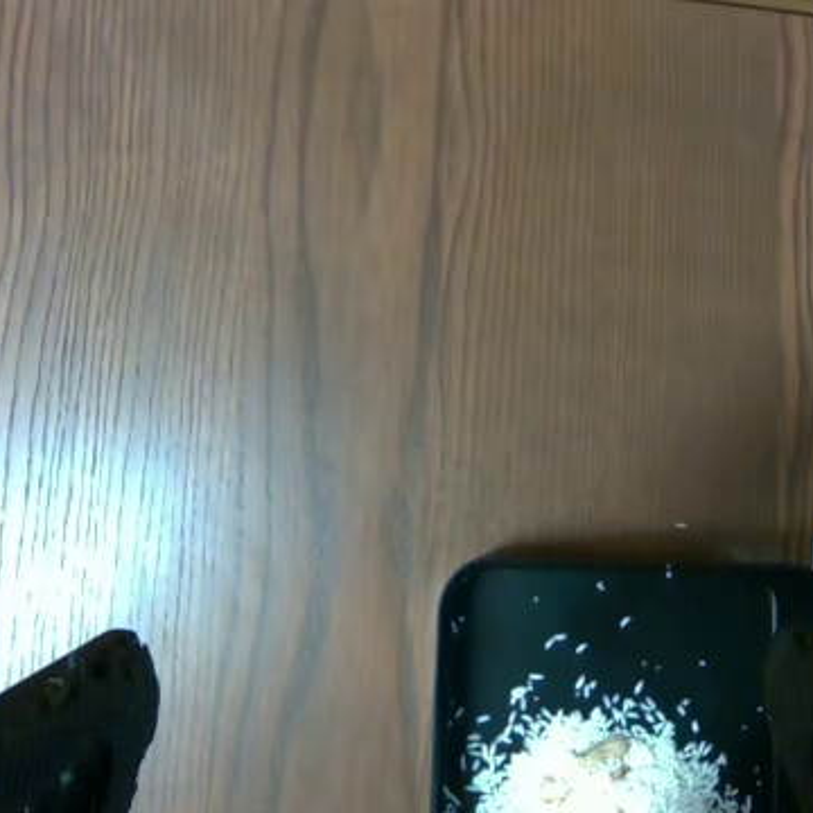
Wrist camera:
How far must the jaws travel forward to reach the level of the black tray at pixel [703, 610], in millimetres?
216 millimetres
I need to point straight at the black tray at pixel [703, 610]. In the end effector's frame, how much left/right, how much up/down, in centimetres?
right 12.6 centimetres / down 18.2 centimetres
